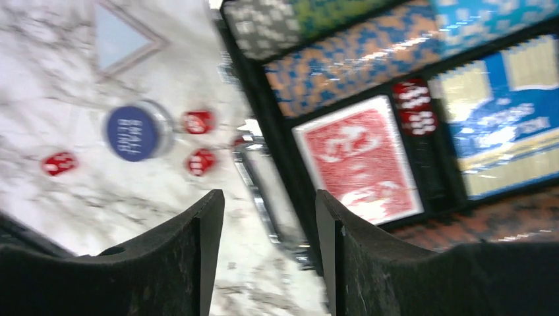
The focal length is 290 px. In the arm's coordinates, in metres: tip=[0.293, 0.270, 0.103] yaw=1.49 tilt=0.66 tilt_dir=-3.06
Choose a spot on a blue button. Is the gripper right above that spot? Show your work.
Blue button: at (132, 135)
Where the gripper would land: (282, 170)
Offset right in the picture ≈ -0.130 m
Offset up in the picture ≈ 0.020 m
Picture right, in the arm's axes = (cos(yaw), sin(yaw)) = (cos(1.49), sin(1.49)) = (0.081, 0.997)
Picture up, in the arm's axes = (-sin(yaw), cos(yaw)) = (-0.997, 0.081)
Move = offset right × picture right + offset up × picture up = -0.130 × (0.081, 0.997) + 0.020 × (-0.997, 0.081) = (-0.030, -0.128) m
Goal = tip + move = (0.293, 0.270) + (-0.030, -0.128) = (0.263, 0.142) m
Distance to move = √((-0.030)² + (-0.128)²) = 0.131 m
Lined up (within 0.02 m)? 0.131 ≥ 0.02, so no
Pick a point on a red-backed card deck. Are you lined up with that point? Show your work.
Red-backed card deck: at (350, 145)
Where the gripper would land: (282, 170)
Offset right in the picture ≈ 0.046 m
Offset up in the picture ≈ 0.016 m
Picture right, in the arm's axes = (cos(yaw), sin(yaw)) = (cos(1.49), sin(1.49)) = (0.081, 0.997)
Picture up, in the arm's axes = (-sin(yaw), cos(yaw)) = (-0.997, 0.081)
Move = offset right × picture right + offset up × picture up = 0.046 × (0.081, 0.997) + 0.016 × (-0.997, 0.081) = (-0.012, 0.047) m
Goal = tip + move = (0.293, 0.270) + (-0.012, 0.047) = (0.281, 0.317) m
Distance to move = √((-0.012)² + 0.047²) = 0.049 m
Lined up (within 0.02 m)? 0.049 ≥ 0.02, so no
